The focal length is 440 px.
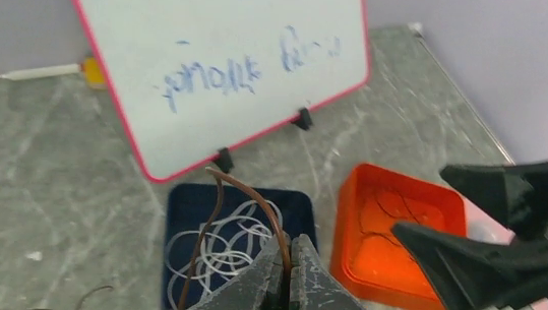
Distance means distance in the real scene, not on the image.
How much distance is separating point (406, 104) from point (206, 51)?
41.5 centimetres

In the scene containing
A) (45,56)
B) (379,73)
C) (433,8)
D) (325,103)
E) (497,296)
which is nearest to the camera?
(497,296)

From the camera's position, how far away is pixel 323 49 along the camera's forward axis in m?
0.69

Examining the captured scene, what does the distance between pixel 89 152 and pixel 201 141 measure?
14.8cm

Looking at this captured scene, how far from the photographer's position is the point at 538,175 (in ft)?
1.00

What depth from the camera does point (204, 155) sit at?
0.61 metres

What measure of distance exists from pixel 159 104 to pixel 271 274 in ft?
1.58

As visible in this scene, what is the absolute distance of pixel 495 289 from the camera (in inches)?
10.25

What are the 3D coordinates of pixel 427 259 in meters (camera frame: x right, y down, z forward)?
(0.108, 0.073, 0.296)

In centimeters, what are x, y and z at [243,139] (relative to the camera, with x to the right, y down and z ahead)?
(-4.2, -2.1, 63.9)

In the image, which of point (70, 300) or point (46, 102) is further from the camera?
point (46, 102)

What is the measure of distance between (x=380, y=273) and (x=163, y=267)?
29.5cm

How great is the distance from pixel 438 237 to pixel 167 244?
0.35 metres

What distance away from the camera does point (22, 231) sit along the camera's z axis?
527 mm

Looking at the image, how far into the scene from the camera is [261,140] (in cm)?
68.7

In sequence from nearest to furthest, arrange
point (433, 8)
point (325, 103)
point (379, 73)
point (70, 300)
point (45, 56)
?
point (70, 300)
point (45, 56)
point (325, 103)
point (379, 73)
point (433, 8)

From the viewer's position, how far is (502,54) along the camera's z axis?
83.1 cm

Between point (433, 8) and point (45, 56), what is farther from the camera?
point (433, 8)

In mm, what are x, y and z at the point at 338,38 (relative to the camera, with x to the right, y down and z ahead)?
(102, -183, 698)

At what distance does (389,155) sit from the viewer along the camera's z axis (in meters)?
0.74

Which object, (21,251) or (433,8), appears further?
(433,8)

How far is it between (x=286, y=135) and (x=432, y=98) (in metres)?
0.34

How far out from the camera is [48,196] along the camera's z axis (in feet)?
1.83
